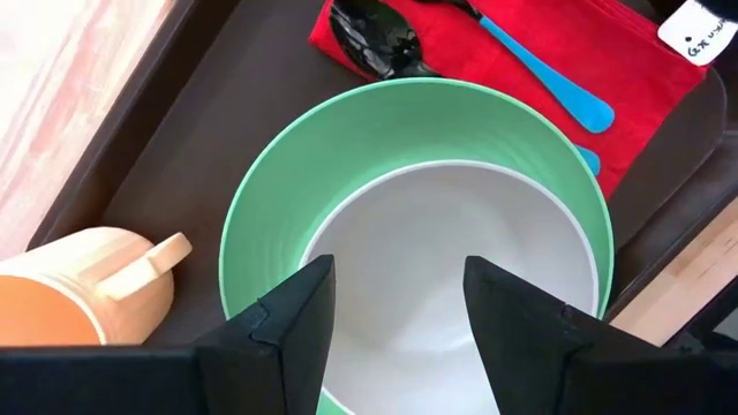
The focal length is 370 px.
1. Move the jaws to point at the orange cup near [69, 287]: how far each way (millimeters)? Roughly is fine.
157 mm to the left; 41 mm down
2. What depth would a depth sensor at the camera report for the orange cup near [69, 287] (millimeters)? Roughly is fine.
180 mm
